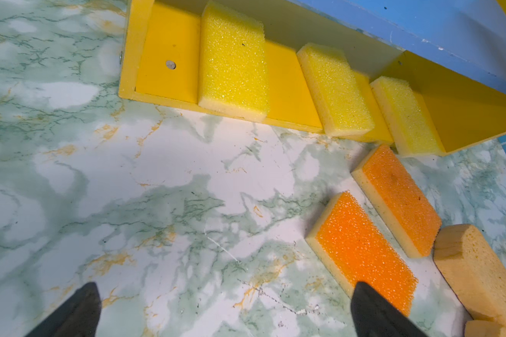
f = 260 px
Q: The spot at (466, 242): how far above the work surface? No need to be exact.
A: It's 3 cm up.
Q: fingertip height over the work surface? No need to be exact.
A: I'd estimate 11 cm.
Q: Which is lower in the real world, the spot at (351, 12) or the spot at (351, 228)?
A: The spot at (351, 228) is lower.
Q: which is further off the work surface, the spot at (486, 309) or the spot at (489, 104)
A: The spot at (489, 104) is higher.
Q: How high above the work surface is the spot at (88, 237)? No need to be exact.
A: Its height is 0 cm.
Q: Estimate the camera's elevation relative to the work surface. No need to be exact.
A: The camera is at 21 cm.
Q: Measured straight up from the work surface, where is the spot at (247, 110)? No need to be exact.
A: It's 3 cm up.
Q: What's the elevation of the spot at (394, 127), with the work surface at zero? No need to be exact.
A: It's 2 cm up.
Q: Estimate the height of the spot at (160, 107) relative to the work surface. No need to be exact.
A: It's 0 cm up.
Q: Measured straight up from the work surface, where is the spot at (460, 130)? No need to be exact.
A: Its height is 4 cm.
